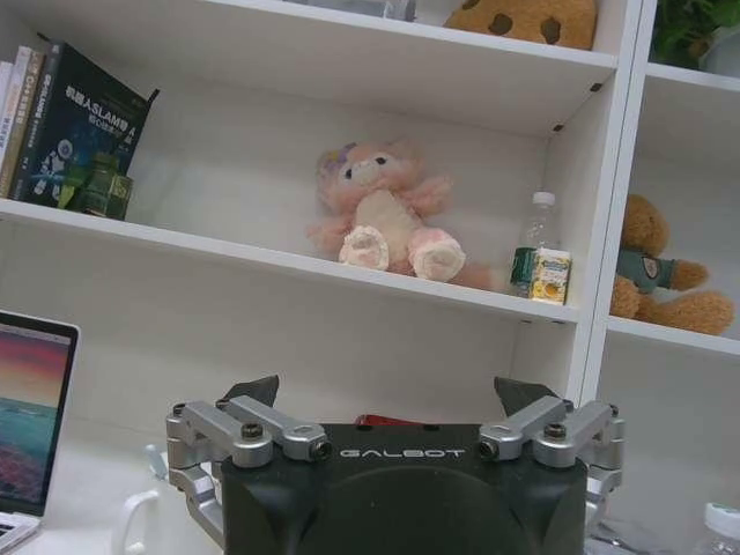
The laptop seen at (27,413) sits 47.1 centimetres from the camera.
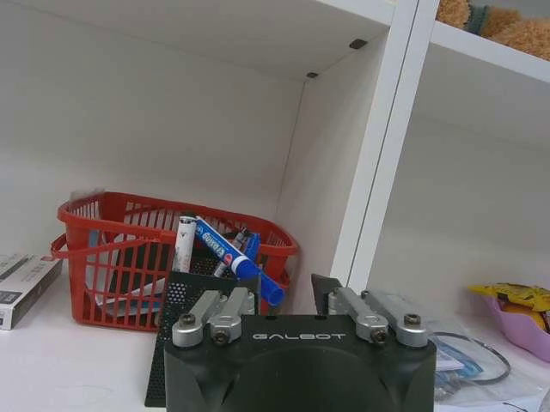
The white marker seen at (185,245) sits 29.7 centimetres from the camera.
